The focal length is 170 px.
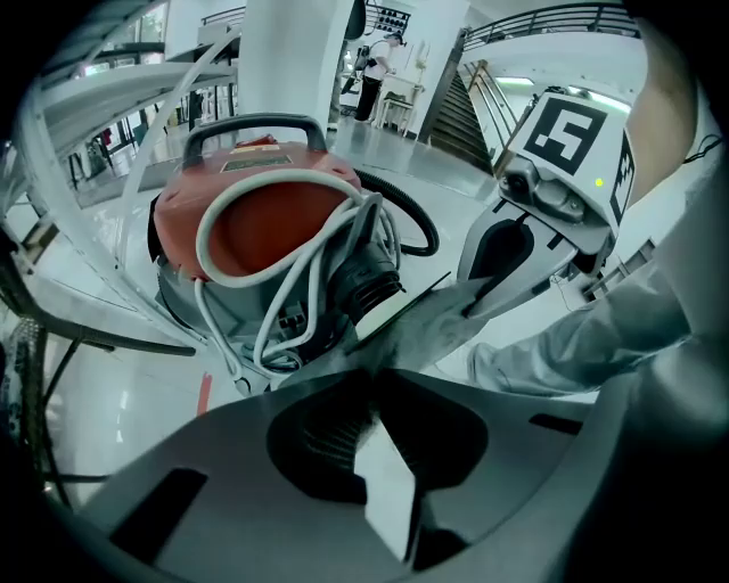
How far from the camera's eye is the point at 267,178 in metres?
0.074

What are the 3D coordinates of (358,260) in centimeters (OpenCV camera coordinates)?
(-0.6, -2.1, 12.9)

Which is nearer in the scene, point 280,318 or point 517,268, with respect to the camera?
point 517,268

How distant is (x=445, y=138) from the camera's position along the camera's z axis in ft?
6.672

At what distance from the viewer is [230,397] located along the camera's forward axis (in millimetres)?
310

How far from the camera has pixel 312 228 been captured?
0.115 m

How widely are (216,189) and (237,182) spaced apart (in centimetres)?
2.5

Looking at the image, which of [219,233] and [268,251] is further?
[268,251]

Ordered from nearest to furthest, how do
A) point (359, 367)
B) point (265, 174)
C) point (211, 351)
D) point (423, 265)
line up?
point (265, 174) < point (359, 367) < point (211, 351) < point (423, 265)

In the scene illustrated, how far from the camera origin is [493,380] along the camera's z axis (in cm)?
36.3

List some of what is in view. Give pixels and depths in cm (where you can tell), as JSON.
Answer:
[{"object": "black ribbed port", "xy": [370, 289], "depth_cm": 12.4}, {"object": "white cord", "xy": [285, 263]}]

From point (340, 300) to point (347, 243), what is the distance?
4.4 cm

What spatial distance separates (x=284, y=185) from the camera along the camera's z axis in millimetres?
86

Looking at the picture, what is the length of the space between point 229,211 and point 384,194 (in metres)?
0.370

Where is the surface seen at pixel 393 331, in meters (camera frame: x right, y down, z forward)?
(0.018, 0.028, 0.109)

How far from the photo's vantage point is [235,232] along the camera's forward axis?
0.288ft

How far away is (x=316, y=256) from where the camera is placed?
110mm

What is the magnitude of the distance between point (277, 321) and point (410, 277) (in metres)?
0.591
